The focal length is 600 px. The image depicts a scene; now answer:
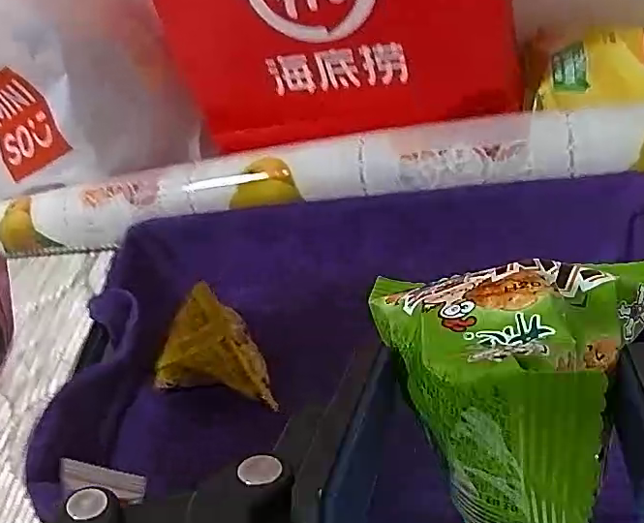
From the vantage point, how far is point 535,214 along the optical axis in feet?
1.040

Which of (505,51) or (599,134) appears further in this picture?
(505,51)

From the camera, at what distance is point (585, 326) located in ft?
0.317

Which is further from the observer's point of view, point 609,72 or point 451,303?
point 609,72

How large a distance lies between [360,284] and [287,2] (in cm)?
17.4

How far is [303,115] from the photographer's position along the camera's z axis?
403 millimetres

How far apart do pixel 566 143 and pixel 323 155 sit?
0.144 m

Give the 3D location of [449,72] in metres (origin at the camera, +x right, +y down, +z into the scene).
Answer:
(0.075, -0.116, 0.346)

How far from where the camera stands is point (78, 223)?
0.436 metres

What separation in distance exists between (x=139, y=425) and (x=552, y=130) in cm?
29.4

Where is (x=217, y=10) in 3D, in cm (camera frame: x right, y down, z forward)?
(-7.4, -15.4, 35.4)

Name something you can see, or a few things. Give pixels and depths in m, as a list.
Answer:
- purple towel (337, 261): 0.366 m

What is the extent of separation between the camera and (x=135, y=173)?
41.9 centimetres

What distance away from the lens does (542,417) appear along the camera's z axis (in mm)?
91

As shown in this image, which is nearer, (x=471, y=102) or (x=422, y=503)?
(x=422, y=503)

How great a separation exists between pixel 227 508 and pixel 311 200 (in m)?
0.300

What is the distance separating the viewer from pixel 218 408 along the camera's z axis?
1.058 feet

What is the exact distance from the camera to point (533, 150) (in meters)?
0.315
